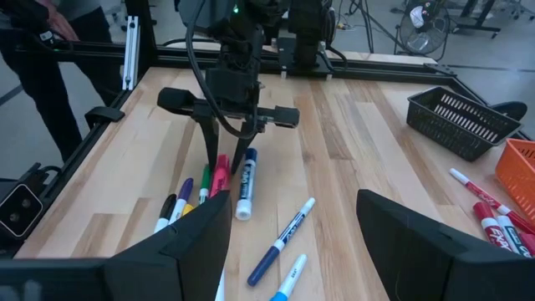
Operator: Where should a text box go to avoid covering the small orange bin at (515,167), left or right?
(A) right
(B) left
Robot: (B) left
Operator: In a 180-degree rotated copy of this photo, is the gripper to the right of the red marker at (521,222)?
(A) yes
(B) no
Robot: (A) yes
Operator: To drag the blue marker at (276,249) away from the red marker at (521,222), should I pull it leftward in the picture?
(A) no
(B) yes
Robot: (B) yes
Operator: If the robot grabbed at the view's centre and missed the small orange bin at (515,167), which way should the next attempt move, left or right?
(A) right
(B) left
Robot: (A) right
